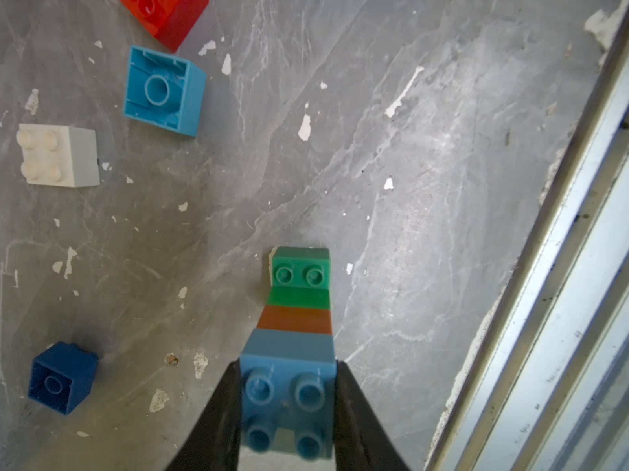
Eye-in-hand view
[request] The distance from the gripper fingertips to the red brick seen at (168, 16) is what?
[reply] Approx. 6.2 in
